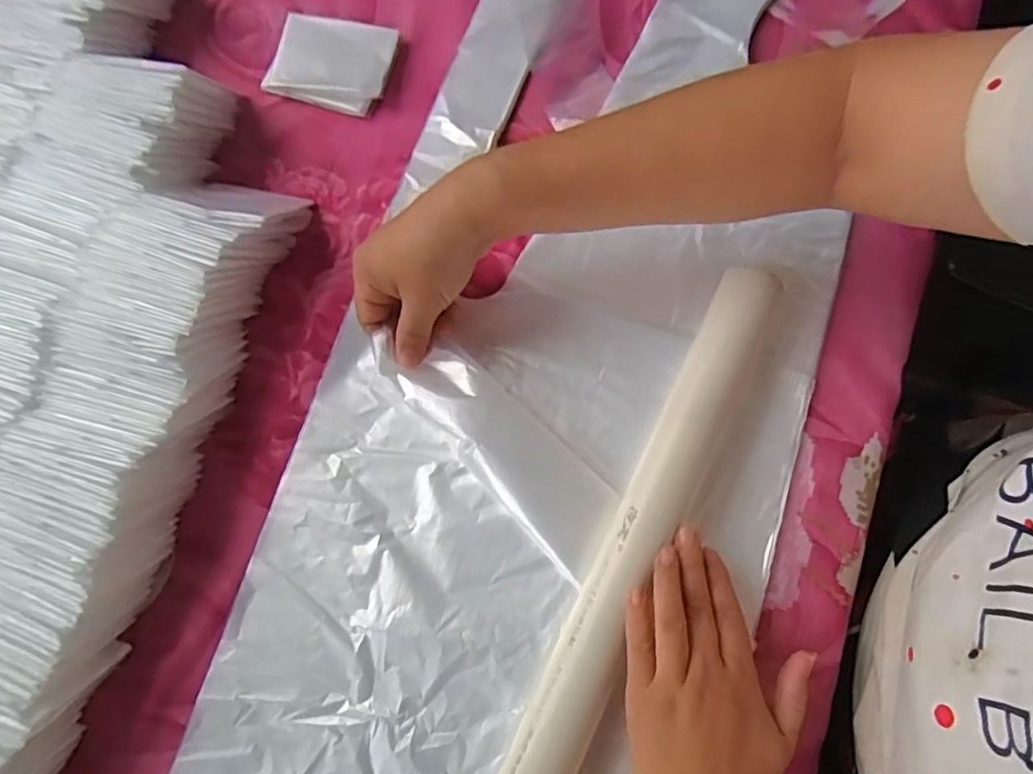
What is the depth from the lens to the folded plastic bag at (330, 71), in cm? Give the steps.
Opposite edges: (277, 46), (388, 77)
Physical size parallel to the image plane ≈ 8.6 cm
Apparent size = sqrt((388 - 277)^2 + (77 - 46)^2) = 115 px
Focal length ≈ 590 px
Distance from the camera = focal length * physical size / apparent size = 590 * 8.6 / 115 = 44.1 cm
